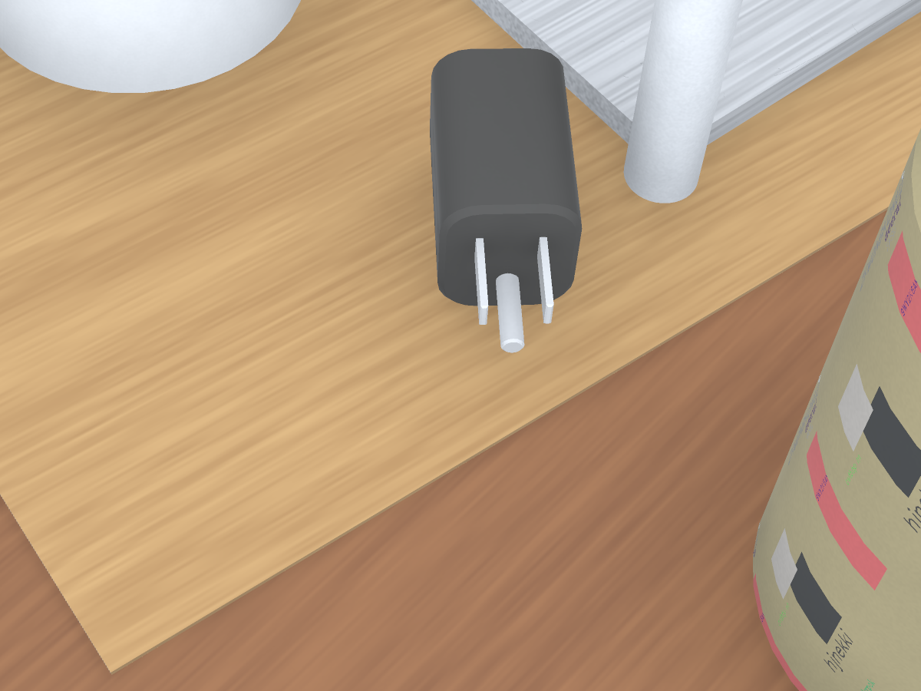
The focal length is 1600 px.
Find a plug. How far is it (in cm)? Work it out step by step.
Position in the image: (503, 183)
Opposite edges: (498, 48), (514, 352)
Apparent size = sqrt((514 - 498)^2 + (352 - 48)^2) = 304 px
Physical size: about 6.5 cm
Depth = focal length * physical size / apparent size = 1600 * 6.5 / 304 = 34.2 cm
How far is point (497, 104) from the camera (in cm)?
32.7
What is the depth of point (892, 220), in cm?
21.9
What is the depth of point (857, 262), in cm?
35.2
